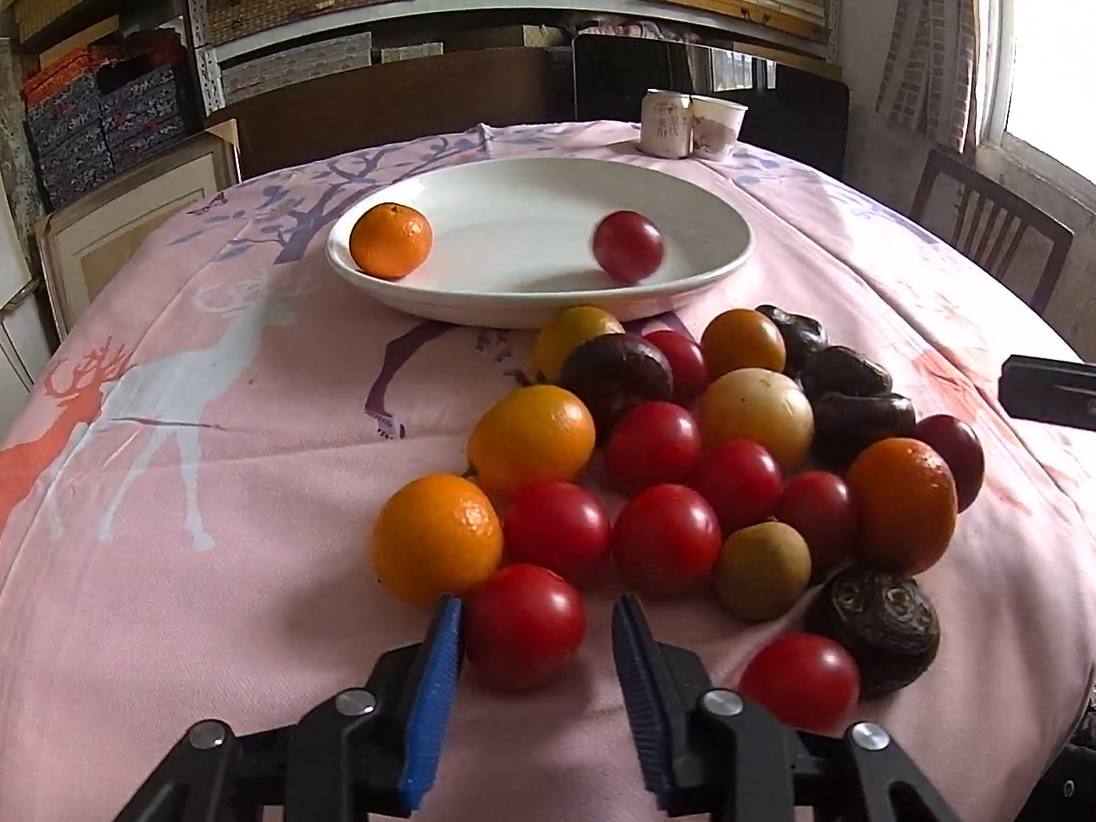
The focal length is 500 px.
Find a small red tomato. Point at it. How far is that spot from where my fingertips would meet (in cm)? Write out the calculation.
Where the fingertips would meet: pixel (536, 616), depth ~ 13.1 cm
Small red tomato: pixel (525, 626), depth ~ 11.2 cm
Ahead = object depth - fingertip depth = 11.2 - 13.1 = -1.9 cm
Right of the fingertips ~ -0.3 cm
Down from the fingertips ~ -0.3 cm
Total distance = sqrt(ahead**2 + right**2 + down**2) = sqrt((-1.9)**2 + (-0.3)**2 + (-0.3)**2) = 1.9 cm
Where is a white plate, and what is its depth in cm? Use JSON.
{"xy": [708, 275], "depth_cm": 20.5}
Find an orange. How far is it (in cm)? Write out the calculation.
Pixel: (437, 538)
Opposite edges: (372, 570), (493, 509)
Size in the image = sqrt((493 - 372)**2 + (570 - 509)**2) = 136 px
True size ~ 3.6 cm
Distance = focal length * true size / size in the image = 500 * 3.6 / 136 = 13.2 cm
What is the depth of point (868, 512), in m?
0.127
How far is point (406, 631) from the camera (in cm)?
13.4
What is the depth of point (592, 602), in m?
0.139
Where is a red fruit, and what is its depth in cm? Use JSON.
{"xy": [628, 244], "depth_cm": 23.5}
